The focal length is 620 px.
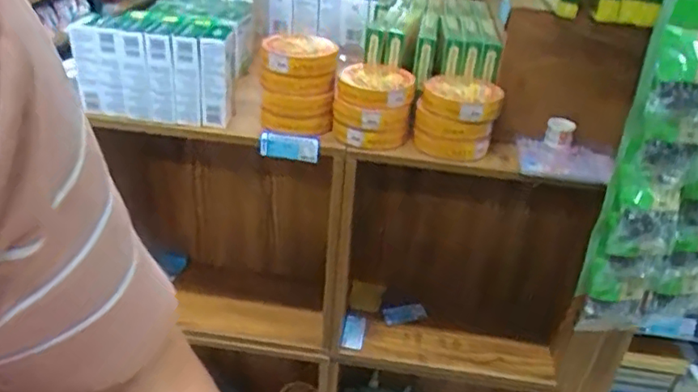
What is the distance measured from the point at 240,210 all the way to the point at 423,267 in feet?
1.184

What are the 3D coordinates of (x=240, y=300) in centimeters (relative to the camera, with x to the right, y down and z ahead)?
(-20.3, 19.4, 114.5)

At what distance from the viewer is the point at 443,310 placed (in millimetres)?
1091

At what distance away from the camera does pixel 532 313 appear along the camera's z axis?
0.993 metres

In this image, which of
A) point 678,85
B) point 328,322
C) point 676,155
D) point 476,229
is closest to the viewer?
point 678,85

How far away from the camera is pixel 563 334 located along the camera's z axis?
0.991 meters

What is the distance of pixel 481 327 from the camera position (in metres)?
1.069

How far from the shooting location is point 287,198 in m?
1.100

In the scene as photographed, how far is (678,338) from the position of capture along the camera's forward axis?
3.359 feet

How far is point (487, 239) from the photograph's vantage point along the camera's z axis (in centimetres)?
95.0

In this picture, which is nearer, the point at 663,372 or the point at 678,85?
the point at 678,85

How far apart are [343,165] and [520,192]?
0.250 metres

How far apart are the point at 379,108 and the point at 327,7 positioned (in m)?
0.514

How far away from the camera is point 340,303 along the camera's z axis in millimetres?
1036

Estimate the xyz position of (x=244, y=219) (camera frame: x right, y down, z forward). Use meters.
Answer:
(-0.196, 0.045, 1.158)

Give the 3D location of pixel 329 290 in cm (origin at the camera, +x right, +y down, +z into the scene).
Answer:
(-3.4, 16.0, 104.1)

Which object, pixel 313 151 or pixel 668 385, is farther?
pixel 668 385

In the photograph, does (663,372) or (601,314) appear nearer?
(601,314)

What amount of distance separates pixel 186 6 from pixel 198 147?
0.244 m

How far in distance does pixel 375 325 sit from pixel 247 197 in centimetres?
33.2

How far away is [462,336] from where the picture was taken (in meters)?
1.090

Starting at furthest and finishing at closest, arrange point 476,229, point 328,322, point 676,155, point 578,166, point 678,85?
point 328,322 → point 476,229 → point 578,166 → point 676,155 → point 678,85

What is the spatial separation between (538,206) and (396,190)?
23.5 cm
